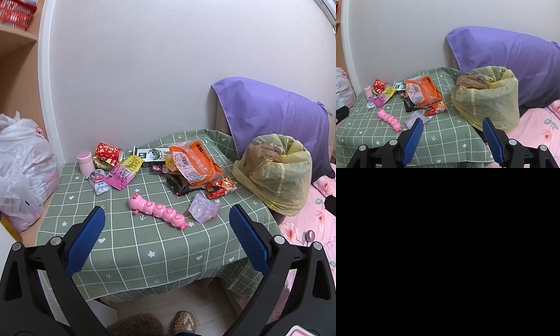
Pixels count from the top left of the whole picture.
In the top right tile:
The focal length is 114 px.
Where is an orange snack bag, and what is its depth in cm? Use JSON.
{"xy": [423, 90], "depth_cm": 48.7}
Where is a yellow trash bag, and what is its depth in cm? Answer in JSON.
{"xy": [487, 96], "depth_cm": 29.4}
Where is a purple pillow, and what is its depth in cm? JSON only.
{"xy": [507, 60], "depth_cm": 52.4}
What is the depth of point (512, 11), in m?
0.546
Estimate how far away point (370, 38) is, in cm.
45.1
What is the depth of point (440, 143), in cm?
32.7
